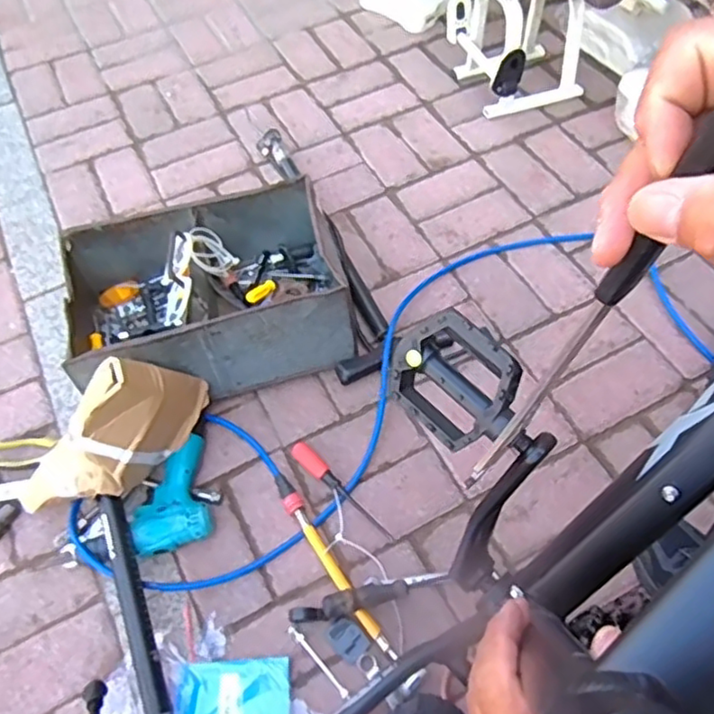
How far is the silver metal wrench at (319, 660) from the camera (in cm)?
82.7
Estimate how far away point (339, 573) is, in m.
0.868
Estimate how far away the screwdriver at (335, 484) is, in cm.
94.6
